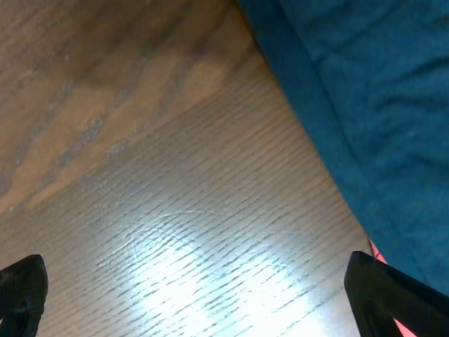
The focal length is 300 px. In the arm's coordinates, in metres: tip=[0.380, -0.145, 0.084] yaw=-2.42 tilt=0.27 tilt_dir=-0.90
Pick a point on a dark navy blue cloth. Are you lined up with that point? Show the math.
Dark navy blue cloth: at (382, 65)
Going straight down, the gripper lands at: (192, 199)
Error right in the image: about 0.101 m
Error up in the image: about 0.078 m
Image right, in the arm's axes = (cos(yaw), sin(yaw)) = (cos(-2.42), sin(-2.42)) = (-0.751, -0.661)
Image up, in the arm's axes = (-sin(yaw), cos(yaw)) = (0.661, -0.751)
Move = error right * image right + error up * image up = 0.101 * (-0.751, -0.661) + 0.078 * (0.661, -0.751) = (-0.024, -0.125) m
Goal = tip + move = (0.380, -0.145) + (-0.024, -0.125) = (0.356, -0.270) m
Length of the move = sqrt((-0.024)^2 + (-0.125)^2) = 0.127 m
Lined up (within 0.02 m)? 0.127 >= 0.02, so no
